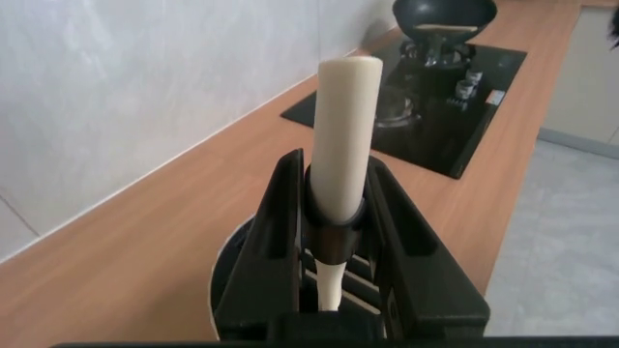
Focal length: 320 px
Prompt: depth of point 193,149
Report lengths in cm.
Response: 70.3

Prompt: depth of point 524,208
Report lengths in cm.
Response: 144.6

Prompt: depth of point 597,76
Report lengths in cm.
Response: 142.8

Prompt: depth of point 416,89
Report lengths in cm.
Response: 81.7

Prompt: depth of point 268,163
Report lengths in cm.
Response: 65.3

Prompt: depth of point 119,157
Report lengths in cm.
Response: 59.1

